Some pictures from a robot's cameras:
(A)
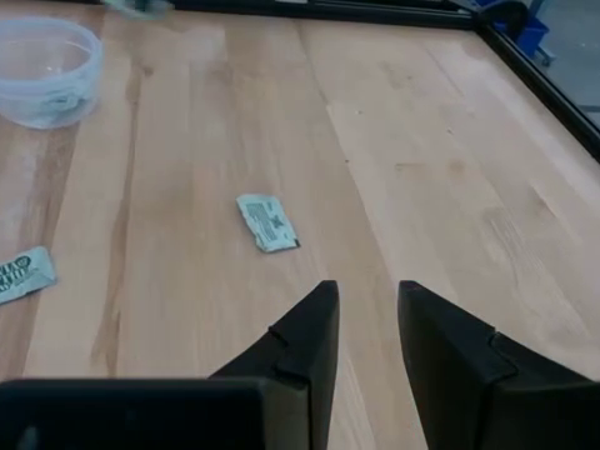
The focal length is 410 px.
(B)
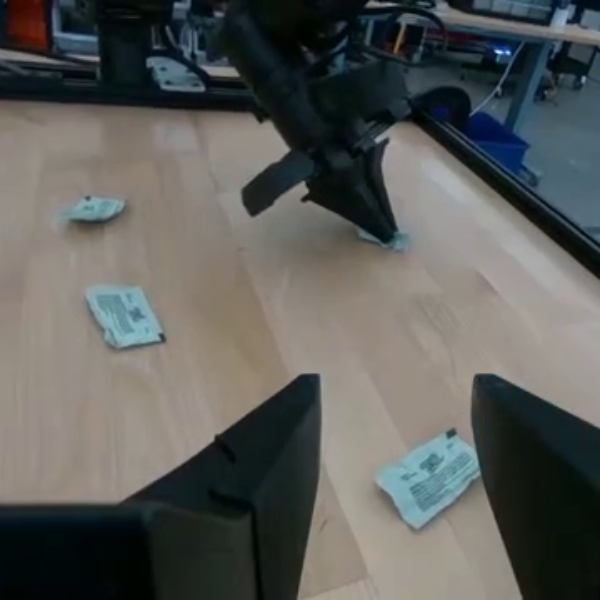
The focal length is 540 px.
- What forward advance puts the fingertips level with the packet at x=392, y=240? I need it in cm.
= 34.8
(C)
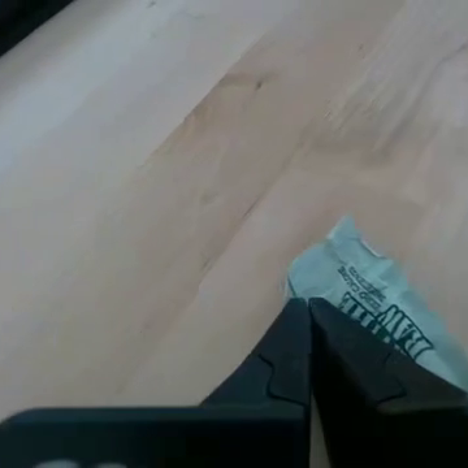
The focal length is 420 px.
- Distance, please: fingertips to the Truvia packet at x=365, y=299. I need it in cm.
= 1.6
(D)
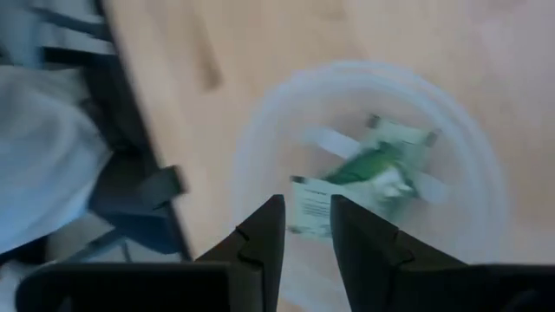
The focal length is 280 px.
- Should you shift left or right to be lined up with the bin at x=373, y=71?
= right
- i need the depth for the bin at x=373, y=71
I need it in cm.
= 14.6
